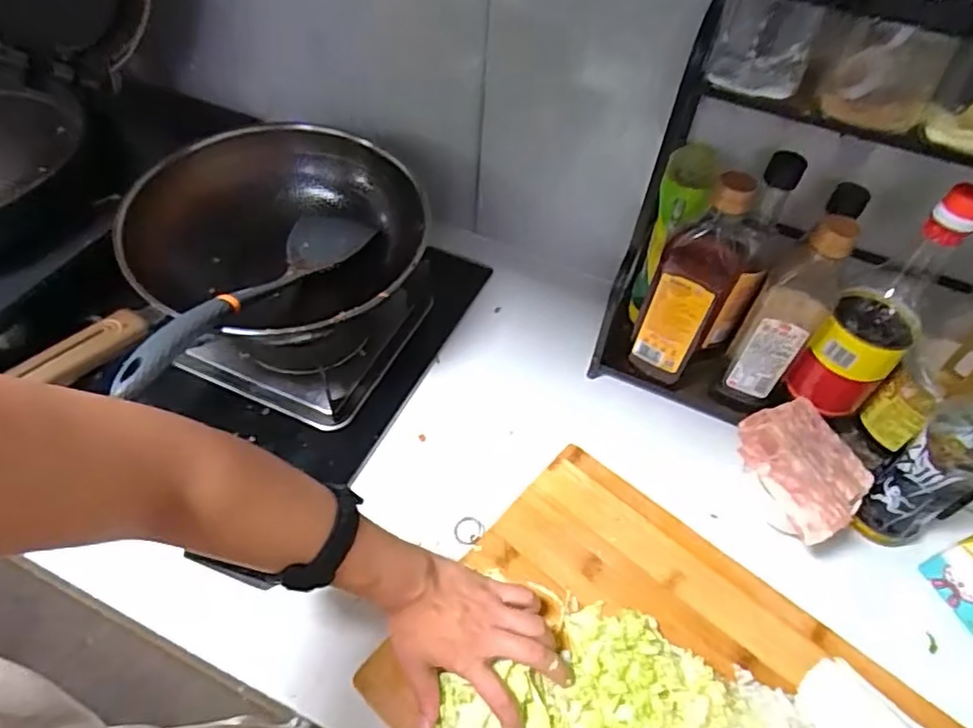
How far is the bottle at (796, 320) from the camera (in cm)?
61.5
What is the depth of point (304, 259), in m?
0.598
